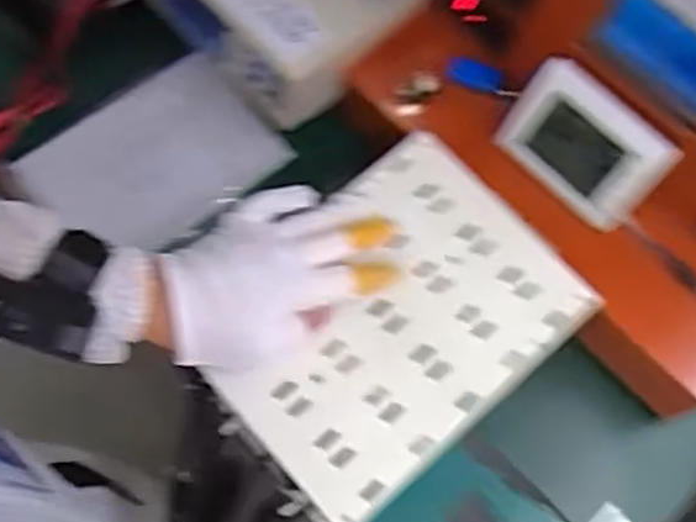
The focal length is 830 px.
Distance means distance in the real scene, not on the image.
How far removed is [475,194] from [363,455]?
0.661 ft

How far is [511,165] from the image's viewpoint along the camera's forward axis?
0.696m

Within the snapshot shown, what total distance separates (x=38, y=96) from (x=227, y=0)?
0.199m

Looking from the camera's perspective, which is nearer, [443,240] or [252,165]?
[443,240]

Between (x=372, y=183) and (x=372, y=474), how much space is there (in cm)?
20.2

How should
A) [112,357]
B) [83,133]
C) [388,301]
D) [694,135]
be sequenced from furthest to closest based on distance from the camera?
[83,133] → [694,135] → [388,301] → [112,357]

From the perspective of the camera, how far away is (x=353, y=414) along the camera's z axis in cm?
54.2

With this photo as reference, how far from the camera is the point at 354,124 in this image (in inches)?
29.01

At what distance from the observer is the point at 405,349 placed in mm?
554

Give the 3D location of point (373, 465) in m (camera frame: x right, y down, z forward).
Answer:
(0.016, 0.130, 0.528)

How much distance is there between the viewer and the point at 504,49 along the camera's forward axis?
27.67 inches

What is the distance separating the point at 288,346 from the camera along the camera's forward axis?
0.534 meters

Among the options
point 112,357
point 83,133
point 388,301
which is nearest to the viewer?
point 112,357

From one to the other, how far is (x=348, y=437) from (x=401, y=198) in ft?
0.569

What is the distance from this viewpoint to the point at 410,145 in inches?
23.89

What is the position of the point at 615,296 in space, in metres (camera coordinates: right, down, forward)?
(0.226, 0.030, 0.710)

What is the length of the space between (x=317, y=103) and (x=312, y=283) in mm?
240

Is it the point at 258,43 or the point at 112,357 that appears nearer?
the point at 112,357

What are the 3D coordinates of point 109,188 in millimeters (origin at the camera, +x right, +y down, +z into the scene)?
(-221, -67, 767)

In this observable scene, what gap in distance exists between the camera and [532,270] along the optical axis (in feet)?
1.912

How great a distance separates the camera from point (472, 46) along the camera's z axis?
0.713m

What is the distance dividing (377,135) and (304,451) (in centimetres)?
32.2
